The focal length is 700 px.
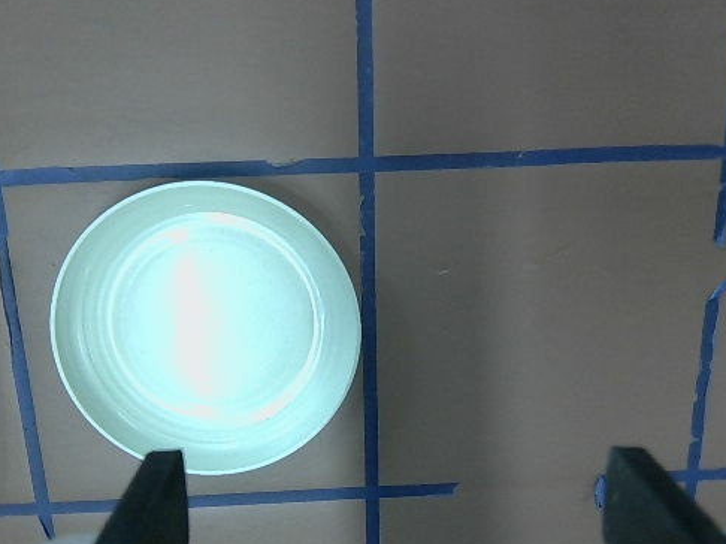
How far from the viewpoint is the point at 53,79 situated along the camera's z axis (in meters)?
0.429

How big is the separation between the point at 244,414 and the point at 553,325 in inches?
8.76

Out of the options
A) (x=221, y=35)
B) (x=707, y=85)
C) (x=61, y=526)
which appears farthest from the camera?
(x=61, y=526)

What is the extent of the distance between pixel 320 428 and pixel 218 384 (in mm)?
75

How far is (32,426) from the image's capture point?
1.571 feet

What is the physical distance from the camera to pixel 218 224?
447mm

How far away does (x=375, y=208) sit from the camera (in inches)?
18.12

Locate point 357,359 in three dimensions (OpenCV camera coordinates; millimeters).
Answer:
(-4, 58, 462)

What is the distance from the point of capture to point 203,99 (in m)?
0.437

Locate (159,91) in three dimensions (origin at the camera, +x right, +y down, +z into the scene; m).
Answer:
(-0.127, -0.112, 0.434)

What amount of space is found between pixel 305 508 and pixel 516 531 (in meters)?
0.160

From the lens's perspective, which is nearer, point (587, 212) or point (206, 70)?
point (206, 70)

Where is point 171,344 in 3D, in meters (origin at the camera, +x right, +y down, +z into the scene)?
(-0.129, 0.049, 0.464)

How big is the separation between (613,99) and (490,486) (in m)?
0.282

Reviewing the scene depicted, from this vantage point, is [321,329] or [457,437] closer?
[321,329]

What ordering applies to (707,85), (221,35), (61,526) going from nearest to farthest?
1. (221,35)
2. (707,85)
3. (61,526)

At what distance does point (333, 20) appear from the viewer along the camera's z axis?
0.432m

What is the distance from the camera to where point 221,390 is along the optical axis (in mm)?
474

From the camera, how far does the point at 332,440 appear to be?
496 millimetres

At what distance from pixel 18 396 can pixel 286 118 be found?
26.5 cm

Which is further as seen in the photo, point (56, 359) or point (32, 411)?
point (32, 411)

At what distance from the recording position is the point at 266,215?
0.441m

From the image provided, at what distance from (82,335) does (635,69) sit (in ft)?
1.294
